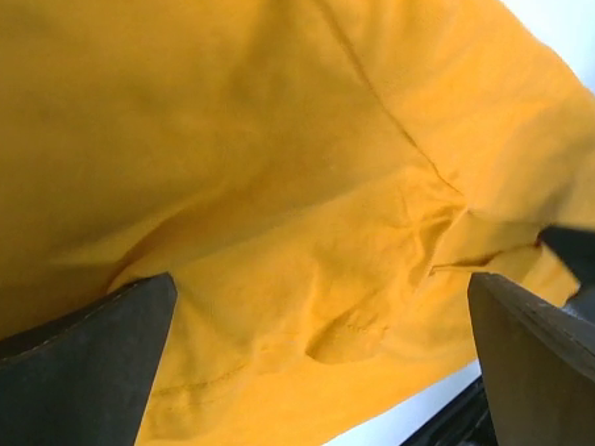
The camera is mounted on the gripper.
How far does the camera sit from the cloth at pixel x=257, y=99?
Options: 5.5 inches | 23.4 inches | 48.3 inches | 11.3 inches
5.5 inches
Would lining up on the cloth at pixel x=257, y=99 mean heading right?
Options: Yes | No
No
